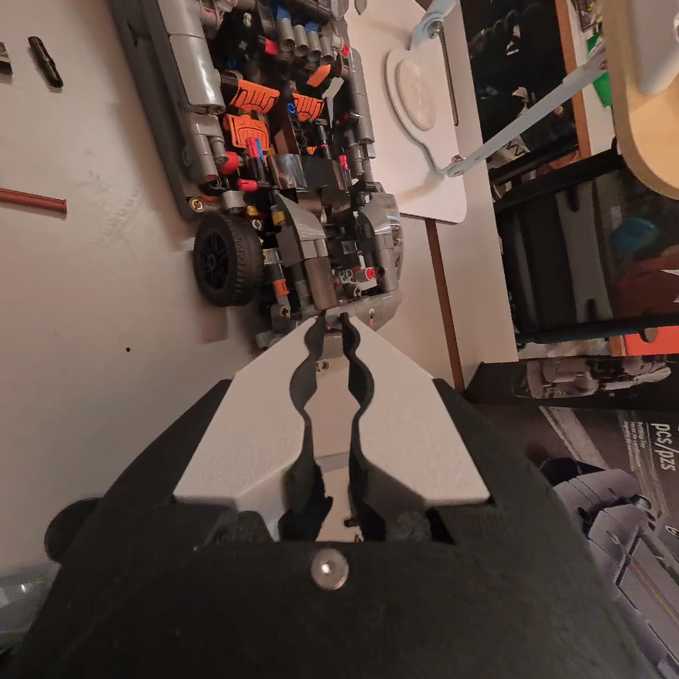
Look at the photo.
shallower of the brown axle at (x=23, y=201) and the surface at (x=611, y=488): the brown axle at (x=23, y=201)
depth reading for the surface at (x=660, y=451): 220 mm
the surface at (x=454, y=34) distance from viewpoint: 410 mm
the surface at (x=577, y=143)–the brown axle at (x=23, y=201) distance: 2021 mm
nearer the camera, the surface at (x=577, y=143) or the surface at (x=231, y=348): the surface at (x=231, y=348)
